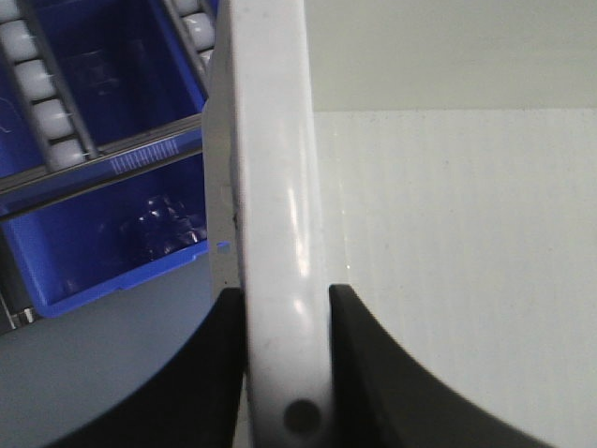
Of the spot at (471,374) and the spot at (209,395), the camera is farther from the spot at (471,374).
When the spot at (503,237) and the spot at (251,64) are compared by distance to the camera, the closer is the spot at (251,64).
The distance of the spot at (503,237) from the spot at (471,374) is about 10.1 cm.
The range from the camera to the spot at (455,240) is 33.7 cm.
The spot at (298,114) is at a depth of 9.8 cm.
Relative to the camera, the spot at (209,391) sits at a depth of 7.6 cm.
